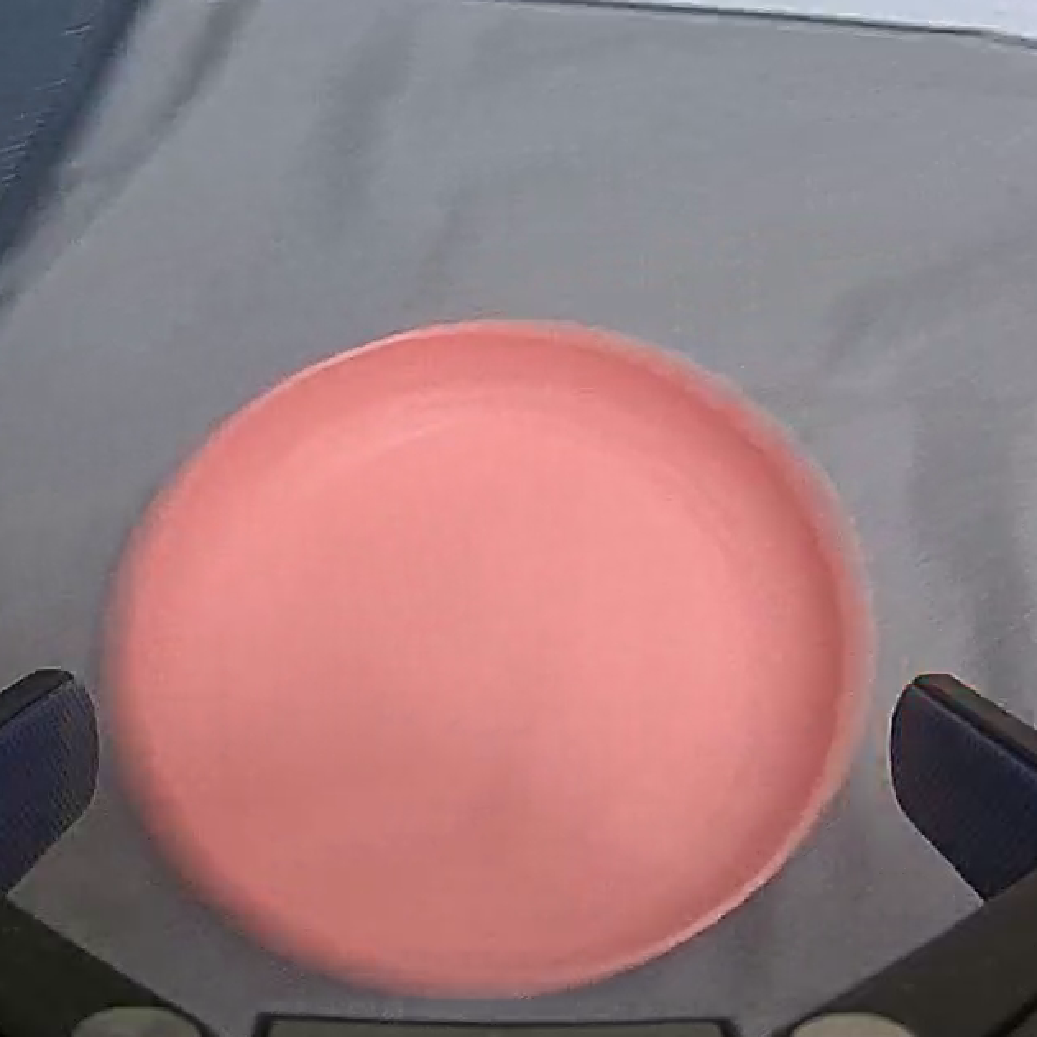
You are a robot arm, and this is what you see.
For the pink plate, the width is 0.199 metres.
Along the camera's viewing axis, the pink plate is 0.334 metres out.
